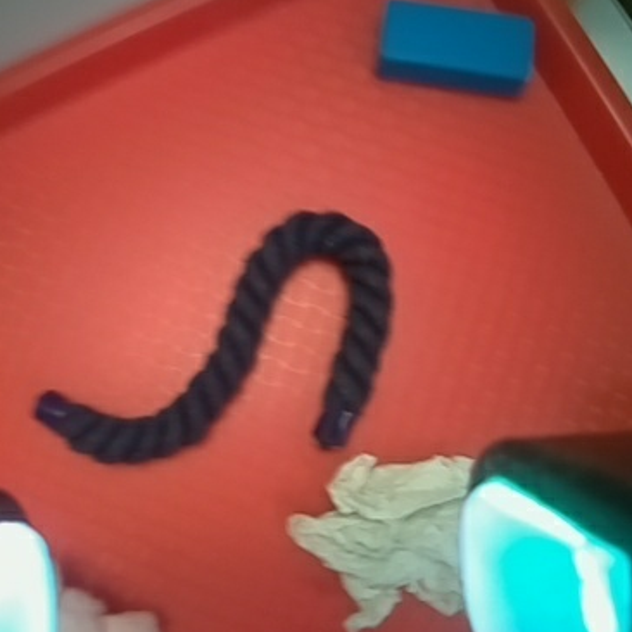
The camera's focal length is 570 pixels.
[INFO] physical length of the blue block at <439, 45>: 6.1cm
[INFO] the blue block at <439, 45> width across: 3.2cm
[INFO] depth at the blue block at <439, 45>: 22.3cm
